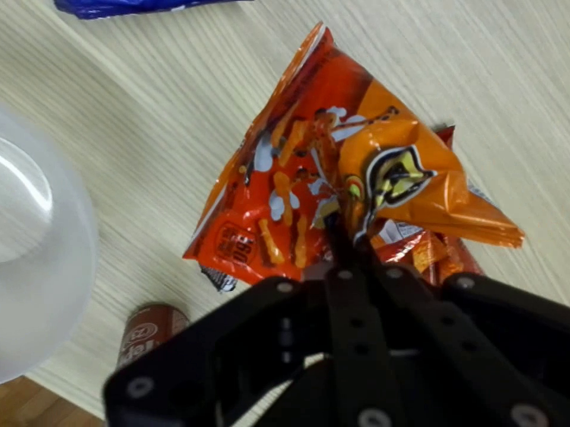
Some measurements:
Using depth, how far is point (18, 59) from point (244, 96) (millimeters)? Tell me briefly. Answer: Looks like 156 mm.
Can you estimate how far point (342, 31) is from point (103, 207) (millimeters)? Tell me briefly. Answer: Roughly 225 mm in a straight line.
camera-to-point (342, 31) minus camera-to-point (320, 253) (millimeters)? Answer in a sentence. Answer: Depth difference is 160 mm.
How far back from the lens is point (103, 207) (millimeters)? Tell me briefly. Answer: 336 mm or so.
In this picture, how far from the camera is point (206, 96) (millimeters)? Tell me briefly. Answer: 320 mm or so.
